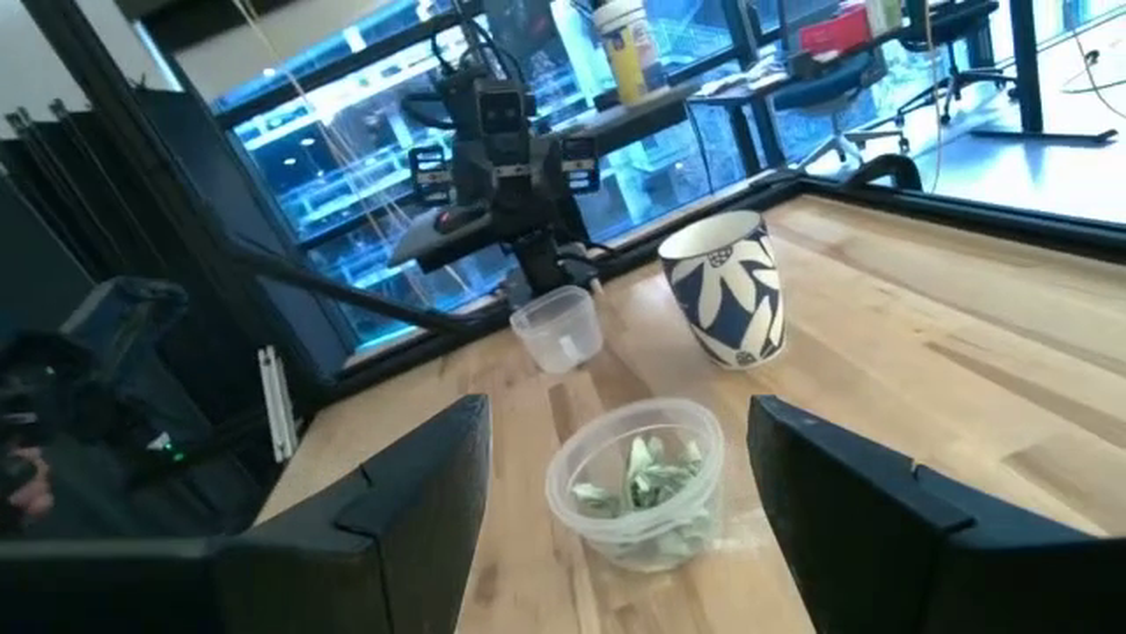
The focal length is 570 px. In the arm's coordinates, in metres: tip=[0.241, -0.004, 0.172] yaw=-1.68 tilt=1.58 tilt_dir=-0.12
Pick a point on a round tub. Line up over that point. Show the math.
Round tub: at (641, 476)
Spot straight below the gripper: below the picture
Error right in the picture ≈ -0.029 m
Error up in the picture ≈ 0.179 m
Picture right, in the arm's axes = (cos(yaw), sin(yaw)) = (cos(-1.68), sin(-1.68)) = (-0.109, -0.994)
Picture up, in the arm's axes = (-sin(yaw), cos(yaw)) = (0.994, -0.109)
Move = error right × picture right + error up × picture up = -0.029 × (-0.109, -0.994) + 0.179 × (0.994, -0.109) = (0.181, 0.009) m
New position = tip + move = (0.241, -0.004) + (0.181, 0.009) = (0.422, 0.005) m
Length of the move = √(0.181² + 0.009²) = 0.181 m
Lined up before moving (within 0.02 m)? 0.181 ≥ 0.02, so no
